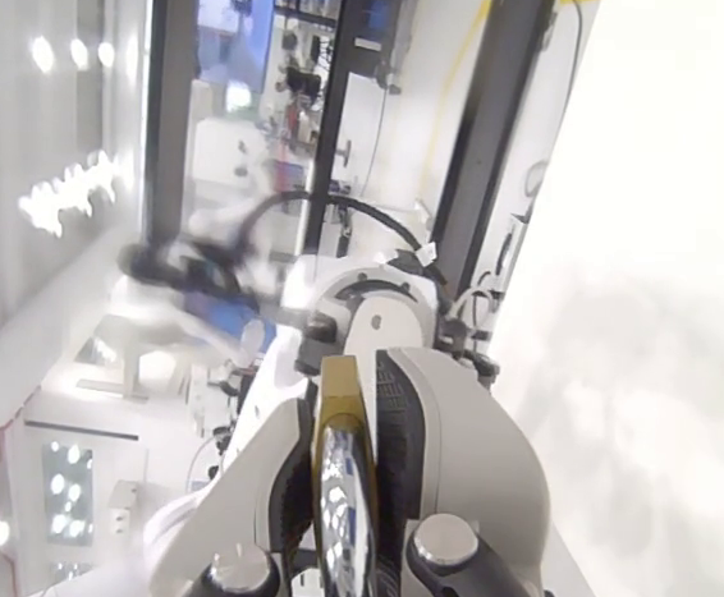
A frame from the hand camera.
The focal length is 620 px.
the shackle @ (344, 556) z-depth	9.9 centimeters
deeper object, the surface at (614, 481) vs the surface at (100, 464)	the surface at (100, 464)
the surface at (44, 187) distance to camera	485.4 centimeters
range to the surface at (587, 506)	37.5 centimeters
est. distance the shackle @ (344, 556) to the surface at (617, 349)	32.4 centimeters
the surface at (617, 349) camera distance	38.0 centimeters
